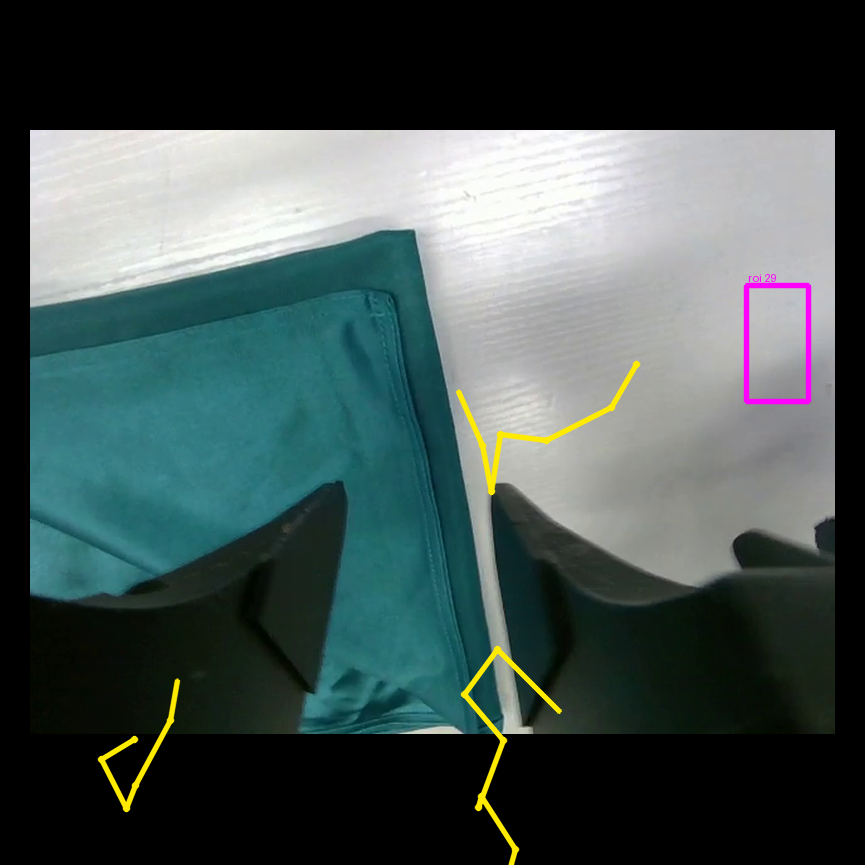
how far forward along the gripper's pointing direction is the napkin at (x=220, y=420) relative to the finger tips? 51 mm
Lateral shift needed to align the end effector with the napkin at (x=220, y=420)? 82 mm left
